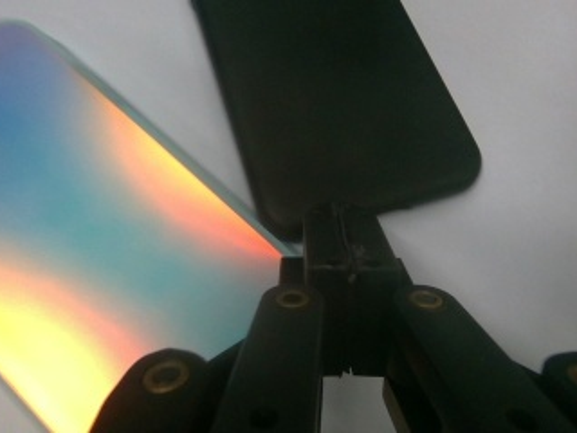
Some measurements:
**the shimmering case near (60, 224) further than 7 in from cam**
no

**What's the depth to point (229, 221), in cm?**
about 12.2 cm

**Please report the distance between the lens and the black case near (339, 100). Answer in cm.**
about 13.0 cm

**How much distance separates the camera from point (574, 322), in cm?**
about 12.0 cm

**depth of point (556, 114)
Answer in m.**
about 0.145 m

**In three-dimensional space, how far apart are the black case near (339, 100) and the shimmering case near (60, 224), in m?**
about 0.096 m

